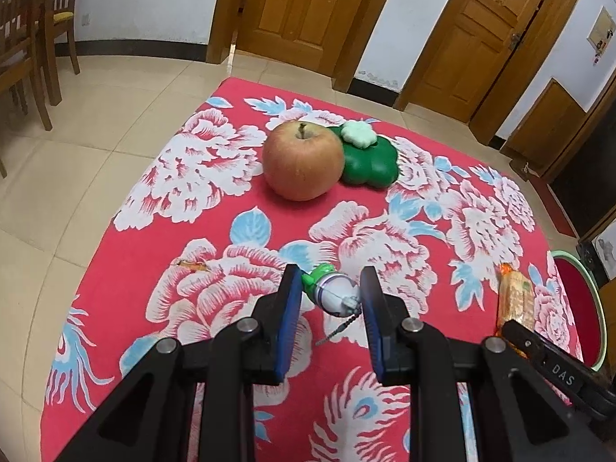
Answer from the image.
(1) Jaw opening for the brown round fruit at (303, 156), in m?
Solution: roughly 0.065 m
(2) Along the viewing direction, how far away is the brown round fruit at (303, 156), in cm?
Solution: roughly 20.2 cm
